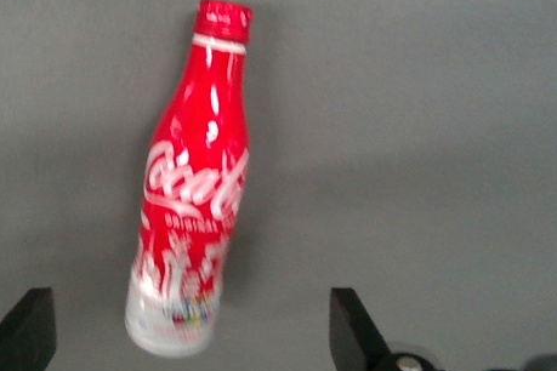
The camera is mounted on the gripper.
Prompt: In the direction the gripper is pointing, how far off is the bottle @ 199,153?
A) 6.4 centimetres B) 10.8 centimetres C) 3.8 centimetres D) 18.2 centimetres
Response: A) 6.4 centimetres

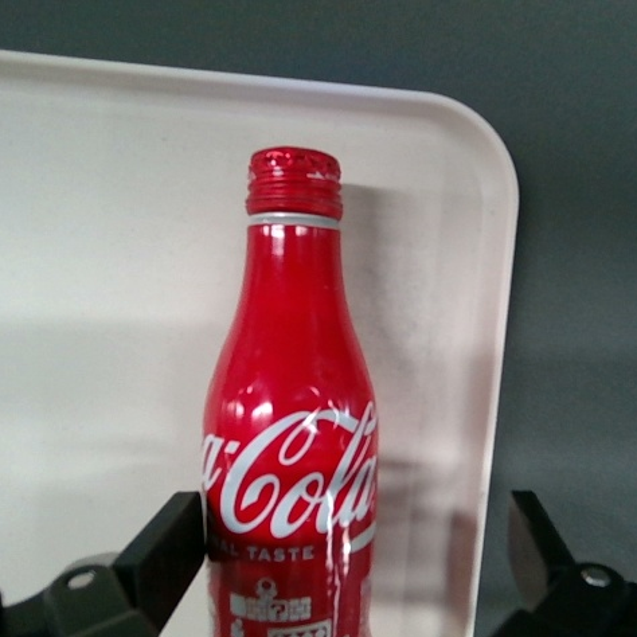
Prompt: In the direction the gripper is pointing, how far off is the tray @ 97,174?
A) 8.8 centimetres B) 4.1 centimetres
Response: B) 4.1 centimetres

